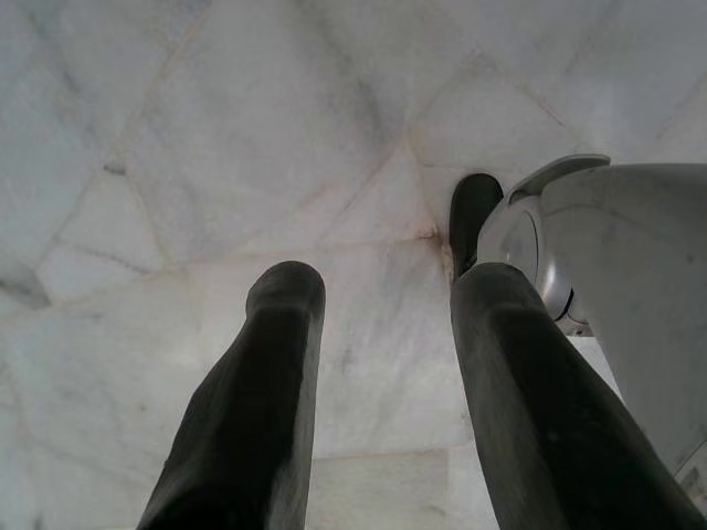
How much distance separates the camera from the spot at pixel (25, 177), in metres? 0.618 m from the camera.
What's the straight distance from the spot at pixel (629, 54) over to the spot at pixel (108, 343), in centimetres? I get 78.7 cm.
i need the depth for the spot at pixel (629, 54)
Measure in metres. It's about 0.537 m away.
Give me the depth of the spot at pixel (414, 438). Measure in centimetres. It's 64.0 cm away.
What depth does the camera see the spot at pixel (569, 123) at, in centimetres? I'd estimate 55.3 cm.
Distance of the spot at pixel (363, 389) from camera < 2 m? yes
